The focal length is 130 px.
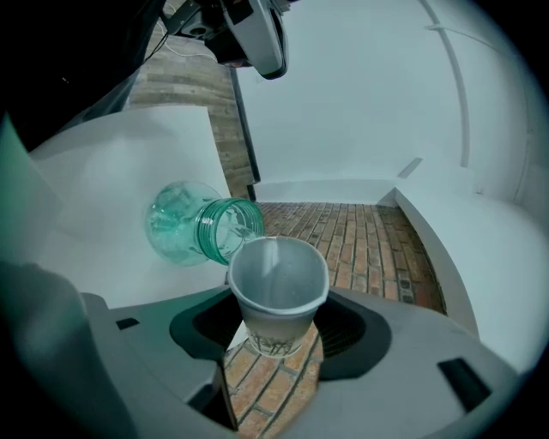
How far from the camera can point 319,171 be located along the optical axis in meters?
1.125

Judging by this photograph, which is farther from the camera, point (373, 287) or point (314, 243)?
point (314, 243)

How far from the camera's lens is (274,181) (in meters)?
1.397

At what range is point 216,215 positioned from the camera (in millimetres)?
100

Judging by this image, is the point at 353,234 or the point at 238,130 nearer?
the point at 353,234

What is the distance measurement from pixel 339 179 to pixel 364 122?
53.3 cm

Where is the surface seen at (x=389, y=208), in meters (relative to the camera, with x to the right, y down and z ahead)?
(0.856, -0.084, 0.798)

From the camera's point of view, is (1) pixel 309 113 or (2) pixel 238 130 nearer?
(1) pixel 309 113

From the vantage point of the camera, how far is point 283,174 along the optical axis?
4.382 ft

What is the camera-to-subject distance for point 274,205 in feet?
4.191

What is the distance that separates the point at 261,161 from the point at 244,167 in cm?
22.1

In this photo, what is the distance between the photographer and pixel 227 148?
1.274 meters

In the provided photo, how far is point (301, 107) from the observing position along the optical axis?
0.970 metres

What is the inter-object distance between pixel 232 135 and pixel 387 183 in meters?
1.598

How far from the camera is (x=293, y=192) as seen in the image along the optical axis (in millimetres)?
1246

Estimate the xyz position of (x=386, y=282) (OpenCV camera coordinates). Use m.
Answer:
(0.397, 0.225, 0.355)

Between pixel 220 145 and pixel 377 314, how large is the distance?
1560mm

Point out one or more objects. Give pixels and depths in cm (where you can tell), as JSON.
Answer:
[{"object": "cup", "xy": [276, 292], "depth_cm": 10.2}, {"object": "jar", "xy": [196, 225]}]
